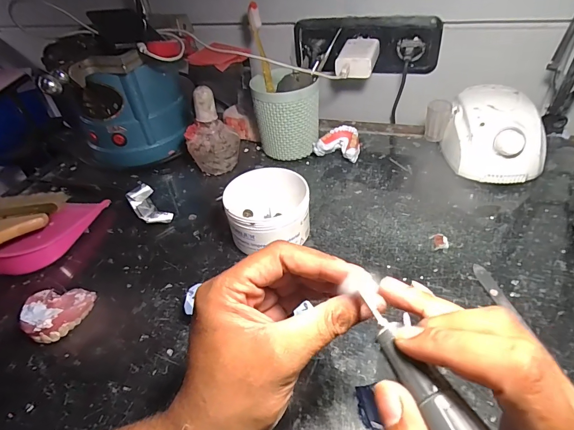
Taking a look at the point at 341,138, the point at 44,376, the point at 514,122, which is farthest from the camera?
the point at 341,138

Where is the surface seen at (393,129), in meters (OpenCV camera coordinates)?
(0.174, -0.141, 0.597)

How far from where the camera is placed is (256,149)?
1.932 feet

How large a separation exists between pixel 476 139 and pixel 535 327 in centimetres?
23.4

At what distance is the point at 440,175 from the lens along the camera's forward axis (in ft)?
1.596

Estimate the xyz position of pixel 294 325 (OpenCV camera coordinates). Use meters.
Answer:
(0.004, 0.059, 0.196)

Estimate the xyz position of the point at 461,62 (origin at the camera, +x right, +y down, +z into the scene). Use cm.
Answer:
(26.0, -22.7, 54.2)

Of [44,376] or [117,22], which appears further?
[117,22]

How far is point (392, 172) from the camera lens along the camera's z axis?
0.502 meters

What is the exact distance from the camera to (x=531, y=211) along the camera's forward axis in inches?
16.48

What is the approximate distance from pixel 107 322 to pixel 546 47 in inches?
25.40

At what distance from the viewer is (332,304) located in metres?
0.199

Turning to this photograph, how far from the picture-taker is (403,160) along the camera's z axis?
521mm

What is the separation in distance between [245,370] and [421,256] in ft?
0.852

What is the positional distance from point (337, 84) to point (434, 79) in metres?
0.153

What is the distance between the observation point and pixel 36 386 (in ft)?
1.015

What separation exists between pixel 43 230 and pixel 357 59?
47.1cm

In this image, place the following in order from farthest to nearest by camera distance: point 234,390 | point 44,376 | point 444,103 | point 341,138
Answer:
point 341,138
point 444,103
point 44,376
point 234,390

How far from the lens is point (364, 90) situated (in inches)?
23.82

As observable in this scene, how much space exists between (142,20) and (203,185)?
0.283 metres

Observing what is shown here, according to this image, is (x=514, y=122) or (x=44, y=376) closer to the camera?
(x=44, y=376)

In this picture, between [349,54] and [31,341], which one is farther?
[349,54]

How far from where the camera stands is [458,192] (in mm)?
456
